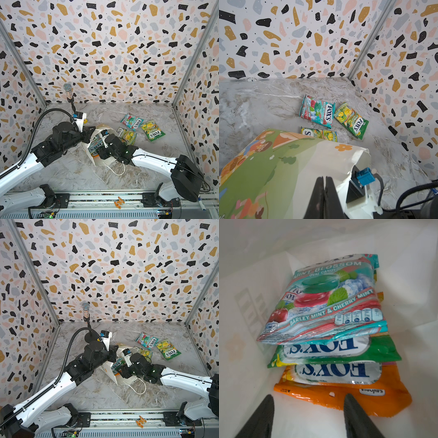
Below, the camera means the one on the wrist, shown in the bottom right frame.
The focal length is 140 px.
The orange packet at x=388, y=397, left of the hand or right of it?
In this image, the orange packet at x=388, y=397 sits on the gripper's right.
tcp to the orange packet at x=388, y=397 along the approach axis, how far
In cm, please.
The orange packet at x=388, y=397 lies ahead of the gripper tips, along the gripper axis, by 2.6cm.
